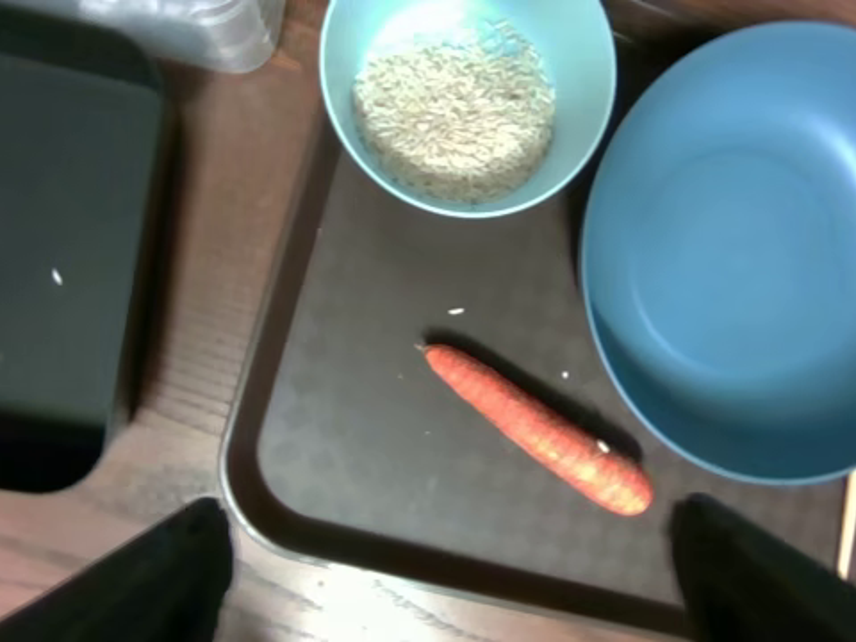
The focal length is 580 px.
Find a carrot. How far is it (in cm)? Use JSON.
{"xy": [607, 478], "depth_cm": 26.9}
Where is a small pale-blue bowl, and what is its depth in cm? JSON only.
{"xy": [571, 38], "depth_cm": 24.9}
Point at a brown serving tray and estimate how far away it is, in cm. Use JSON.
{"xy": [377, 482], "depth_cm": 28.4}
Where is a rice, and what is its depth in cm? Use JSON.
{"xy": [452, 95], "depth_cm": 26.1}
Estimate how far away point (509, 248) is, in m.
0.284
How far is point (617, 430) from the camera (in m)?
0.296
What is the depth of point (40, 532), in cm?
27.0
